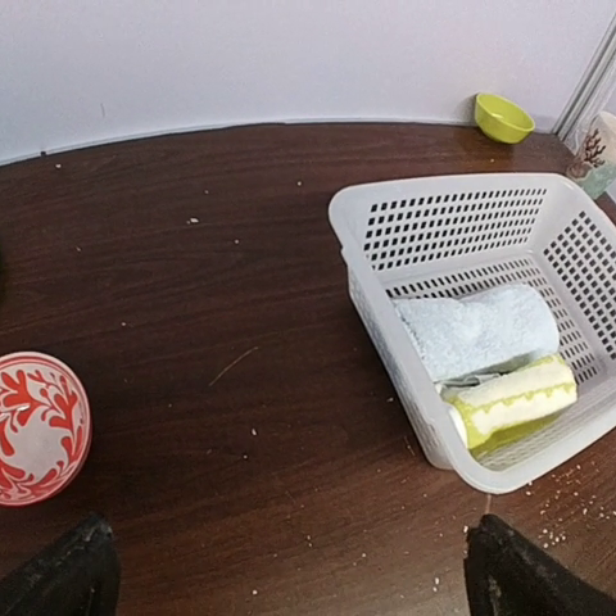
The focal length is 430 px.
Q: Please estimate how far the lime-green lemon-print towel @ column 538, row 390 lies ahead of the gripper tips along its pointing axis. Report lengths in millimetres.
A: Approx. 187 mm.
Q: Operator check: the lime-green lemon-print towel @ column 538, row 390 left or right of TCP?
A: Right, no doubt.
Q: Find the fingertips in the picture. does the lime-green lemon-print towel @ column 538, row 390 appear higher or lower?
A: In the picture, the lime-green lemon-print towel @ column 538, row 390 appears higher than the fingertips.
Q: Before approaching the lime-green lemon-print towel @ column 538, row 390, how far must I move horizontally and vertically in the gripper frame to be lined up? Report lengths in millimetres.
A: Move the gripper 193 mm right and 85 mm down.
